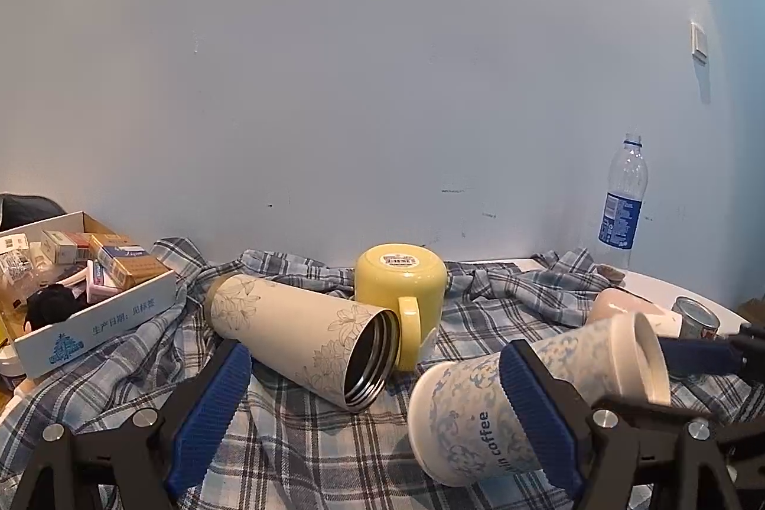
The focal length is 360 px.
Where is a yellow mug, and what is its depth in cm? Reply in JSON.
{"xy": [400, 278], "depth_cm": 29.7}
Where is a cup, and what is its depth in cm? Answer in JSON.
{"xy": [331, 345], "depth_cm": 23.4}
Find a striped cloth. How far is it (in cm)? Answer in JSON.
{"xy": [315, 507], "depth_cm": 16.5}
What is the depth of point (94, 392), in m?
0.184
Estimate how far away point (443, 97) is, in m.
0.464
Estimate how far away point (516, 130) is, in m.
0.505
